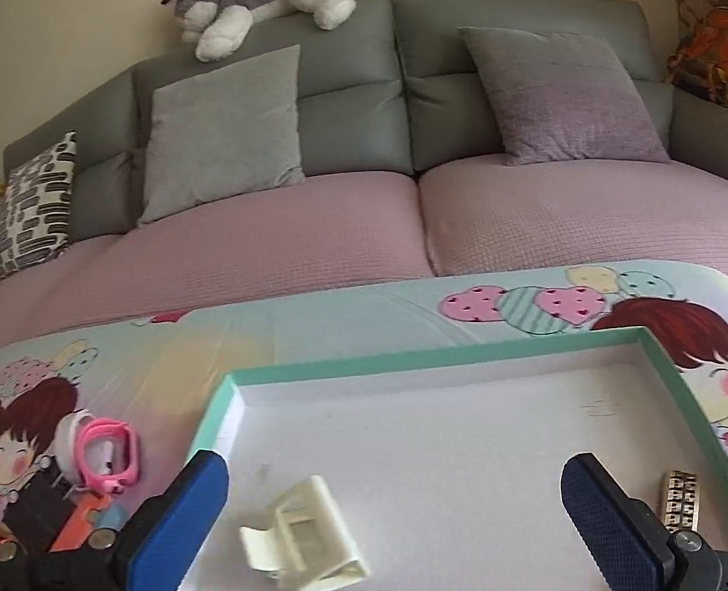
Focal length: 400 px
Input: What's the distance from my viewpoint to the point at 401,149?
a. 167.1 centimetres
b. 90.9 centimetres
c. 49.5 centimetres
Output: b
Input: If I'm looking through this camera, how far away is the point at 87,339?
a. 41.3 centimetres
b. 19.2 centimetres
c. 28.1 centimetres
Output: a
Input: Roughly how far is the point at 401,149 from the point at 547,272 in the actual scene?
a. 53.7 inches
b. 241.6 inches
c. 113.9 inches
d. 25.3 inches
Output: d
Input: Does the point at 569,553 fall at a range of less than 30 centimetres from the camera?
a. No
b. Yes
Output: b
